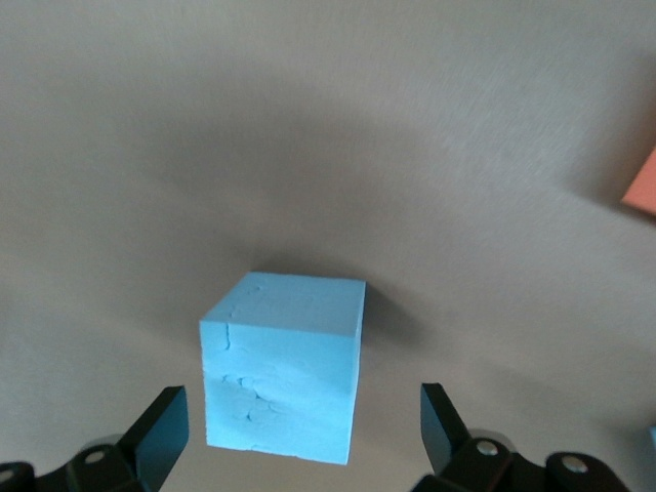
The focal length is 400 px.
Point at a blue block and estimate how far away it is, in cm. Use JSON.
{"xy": [281, 337], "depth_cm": 15.2}
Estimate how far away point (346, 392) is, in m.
0.155
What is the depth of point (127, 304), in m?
0.222
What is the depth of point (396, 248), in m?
0.194
